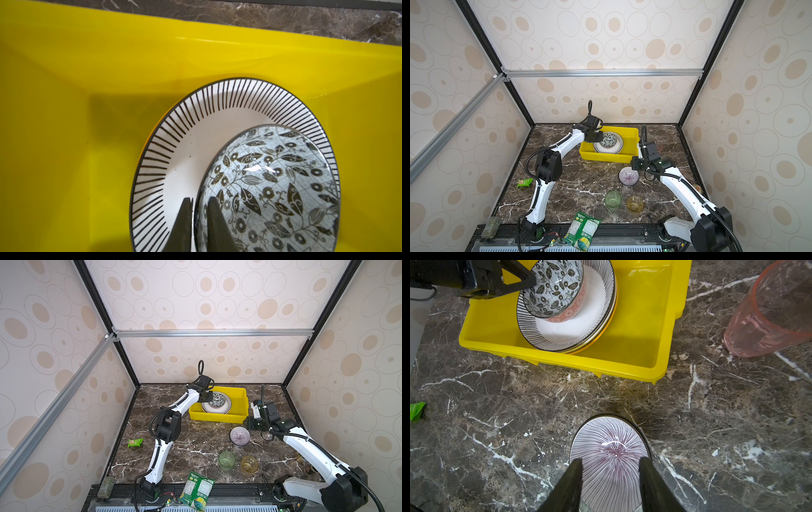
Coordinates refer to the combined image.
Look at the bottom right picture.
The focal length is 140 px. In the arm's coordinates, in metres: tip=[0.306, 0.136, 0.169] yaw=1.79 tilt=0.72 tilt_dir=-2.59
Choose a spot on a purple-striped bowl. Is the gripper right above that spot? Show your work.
Purple-striped bowl: pixel (606, 434)
Where the gripper would land: (630, 439)
Offset right in the picture ≈ -0.038 m
Offset up in the picture ≈ 0.005 m
Picture right, in the arm's axes = (cos(yaw), sin(yaw)) = (cos(1.79), sin(1.79)) = (-0.217, 0.976)
Picture up, in the arm's axes = (-sin(yaw), cos(yaw)) = (-0.976, -0.217)
Move = offset right * picture right + offset up * picture up = -0.038 * (-0.217, 0.976) + 0.005 * (-0.976, -0.217) = (0.003, -0.038) m
New position = tip + move = (0.306, 0.136) + (0.003, -0.038) = (0.309, 0.098) m
Length of the move = sqrt(0.003^2 + (-0.038)^2) = 0.038 m
Lined up (within 0.02 m)? 0.038 >= 0.02, so no
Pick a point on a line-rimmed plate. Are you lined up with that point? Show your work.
Line-rimmed plate: pixel (572, 332)
Where the gripper would land: (630, 439)
Offset right in the picture ≈ -0.107 m
Offset up in the picture ≈ 0.178 m
Picture right, in the arm's axes = (cos(yaw), sin(yaw)) = (cos(1.79), sin(1.79)) = (-0.217, 0.976)
Picture up, in the arm's axes = (-sin(yaw), cos(yaw)) = (-0.976, -0.217)
Move = offset right * picture right + offset up * picture up = -0.107 * (-0.217, 0.976) + 0.178 * (-0.976, -0.217) = (-0.151, -0.143) m
New position = tip + move = (0.306, 0.136) + (-0.151, -0.143) = (0.155, -0.007) m
Length of the move = sqrt((-0.151)^2 + (-0.143)^2) = 0.208 m
Lined up (within 0.02 m)? 0.208 >= 0.02, so no
